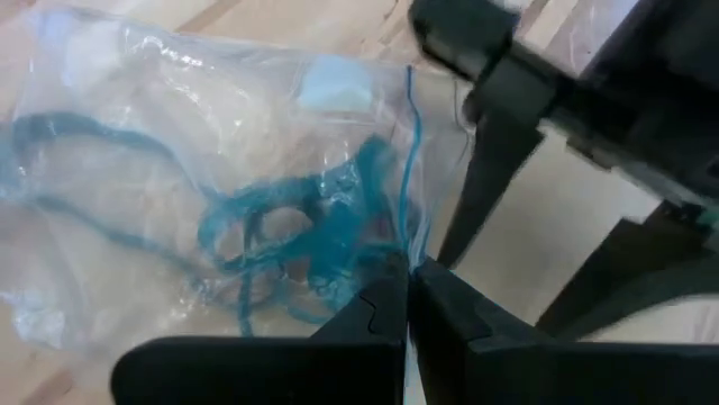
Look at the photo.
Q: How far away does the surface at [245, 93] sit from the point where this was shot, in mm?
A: 203 mm
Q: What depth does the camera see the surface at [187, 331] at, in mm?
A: 157 mm
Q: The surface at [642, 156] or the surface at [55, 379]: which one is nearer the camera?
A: The surface at [642, 156]
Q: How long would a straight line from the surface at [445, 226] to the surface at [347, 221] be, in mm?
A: 50 mm
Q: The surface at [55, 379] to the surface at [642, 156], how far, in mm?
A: 234 mm
